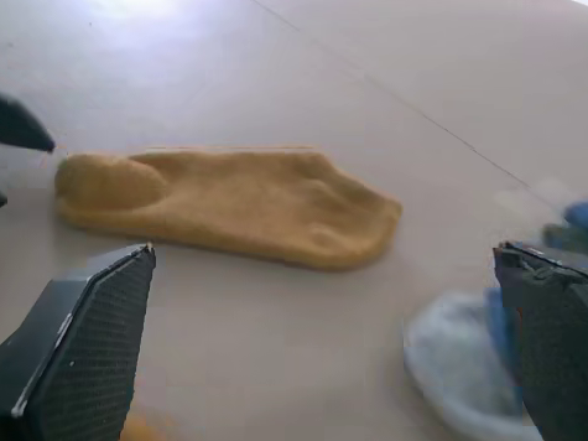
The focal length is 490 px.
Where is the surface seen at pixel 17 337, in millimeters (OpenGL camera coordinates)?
(-36, -15, -63)

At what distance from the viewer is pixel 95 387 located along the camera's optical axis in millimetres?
70

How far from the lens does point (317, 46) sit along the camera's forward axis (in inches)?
17.72

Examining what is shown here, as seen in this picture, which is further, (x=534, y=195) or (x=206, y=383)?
(x=534, y=195)

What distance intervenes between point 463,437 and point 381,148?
0.19 m

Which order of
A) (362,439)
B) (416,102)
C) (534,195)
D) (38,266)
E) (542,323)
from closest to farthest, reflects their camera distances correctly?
(542,323) → (362,439) → (38,266) → (534,195) → (416,102)

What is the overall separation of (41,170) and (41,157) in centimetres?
1.3

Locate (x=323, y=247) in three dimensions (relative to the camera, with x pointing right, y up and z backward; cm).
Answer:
(1.5, -1.3, -24.4)

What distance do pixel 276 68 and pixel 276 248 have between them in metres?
0.22

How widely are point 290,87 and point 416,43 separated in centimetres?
16.5

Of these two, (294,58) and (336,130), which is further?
(294,58)

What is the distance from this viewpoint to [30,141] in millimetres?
263

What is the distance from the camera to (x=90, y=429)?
68mm

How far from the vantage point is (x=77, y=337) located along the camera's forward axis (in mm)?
65

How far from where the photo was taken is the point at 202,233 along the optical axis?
24.1cm

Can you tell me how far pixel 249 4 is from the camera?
1.719ft

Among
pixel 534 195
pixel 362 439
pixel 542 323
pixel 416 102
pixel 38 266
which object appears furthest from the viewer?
pixel 416 102

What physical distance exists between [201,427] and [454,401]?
0.09 meters

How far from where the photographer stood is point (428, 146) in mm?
330

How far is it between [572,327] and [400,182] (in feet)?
0.76

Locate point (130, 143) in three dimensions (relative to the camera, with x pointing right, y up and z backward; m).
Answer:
(-0.104, 0.049, -0.307)

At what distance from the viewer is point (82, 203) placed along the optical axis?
0.24 m

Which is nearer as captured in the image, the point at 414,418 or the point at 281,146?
the point at 414,418
